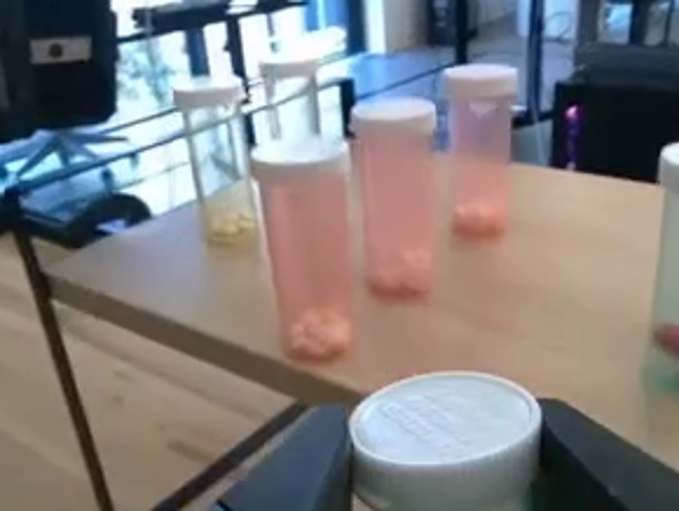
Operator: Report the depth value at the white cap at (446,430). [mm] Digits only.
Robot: 96
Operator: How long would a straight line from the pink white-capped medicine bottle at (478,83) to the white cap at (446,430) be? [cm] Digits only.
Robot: 20
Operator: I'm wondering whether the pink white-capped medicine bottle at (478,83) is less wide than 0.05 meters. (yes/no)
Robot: yes
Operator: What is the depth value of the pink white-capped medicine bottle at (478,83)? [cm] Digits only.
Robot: 27
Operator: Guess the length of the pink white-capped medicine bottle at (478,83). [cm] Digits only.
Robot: 7
